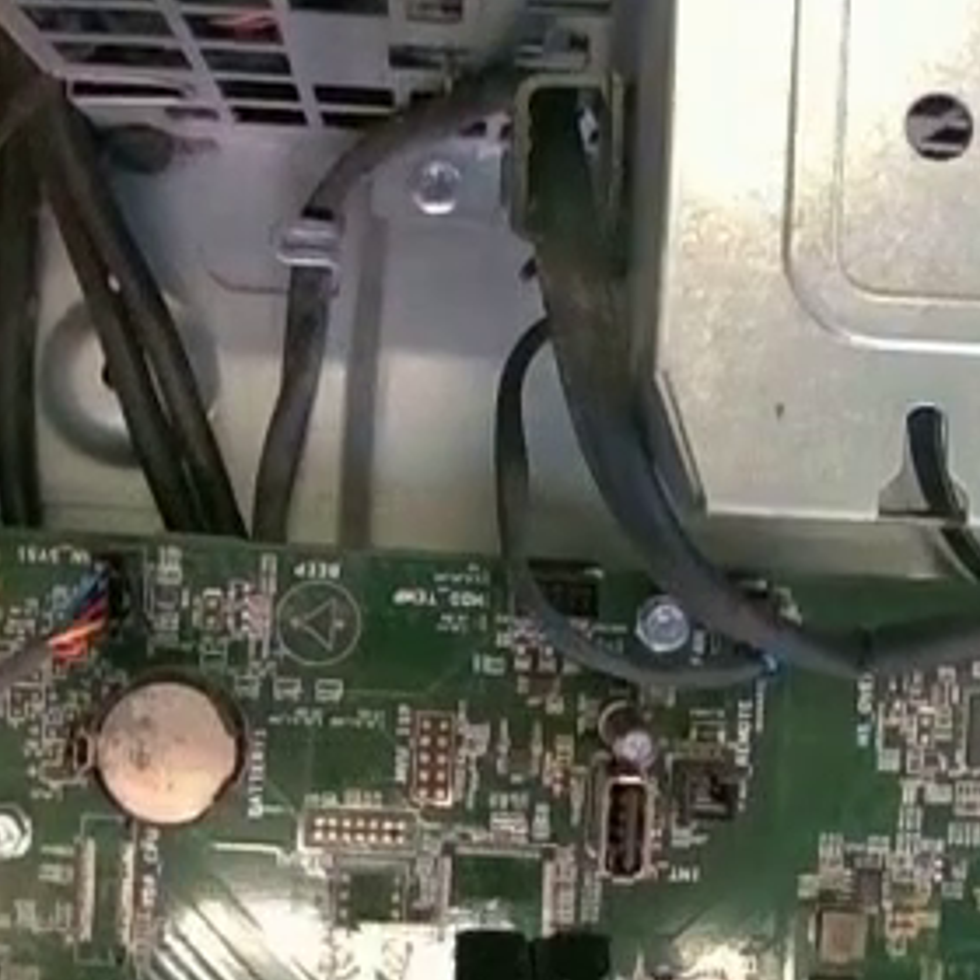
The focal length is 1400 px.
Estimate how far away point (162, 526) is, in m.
0.219
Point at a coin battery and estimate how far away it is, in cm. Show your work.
Location: (169, 740)
Edges: (123, 807), (212, 689)
Size in the image = sqrt((212 - 123)^2 + (807 - 689)^2) = 148 px
True size ≈ 2.1 cm
Distance from the camera = focal length * true size / size in the image = 1400 * 2.1 / 148 = 19.9 cm
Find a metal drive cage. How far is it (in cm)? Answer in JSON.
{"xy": [915, 57], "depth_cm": 12.4}
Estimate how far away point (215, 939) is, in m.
0.202
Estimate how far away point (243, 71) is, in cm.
18.3
